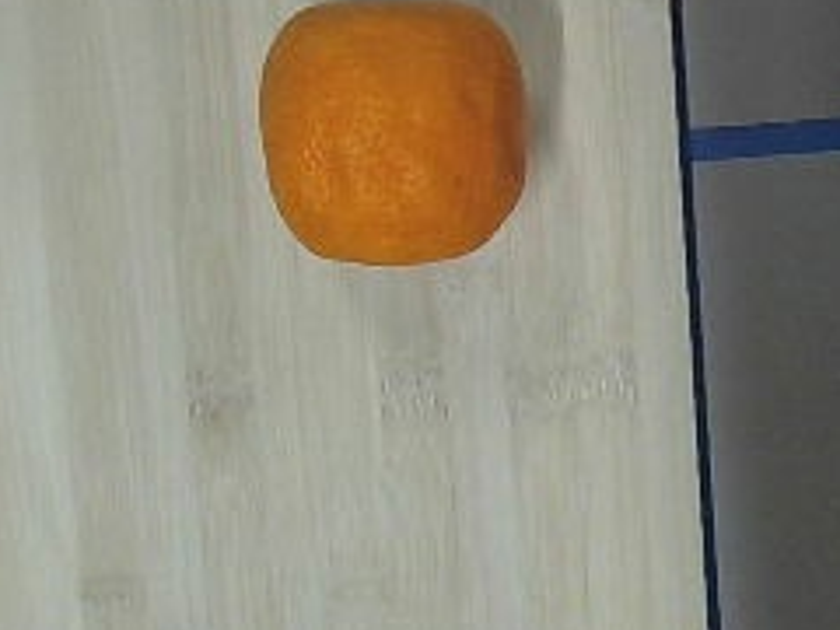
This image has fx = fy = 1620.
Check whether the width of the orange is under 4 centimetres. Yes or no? No.
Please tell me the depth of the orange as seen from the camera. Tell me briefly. Depth: 40.3 centimetres.
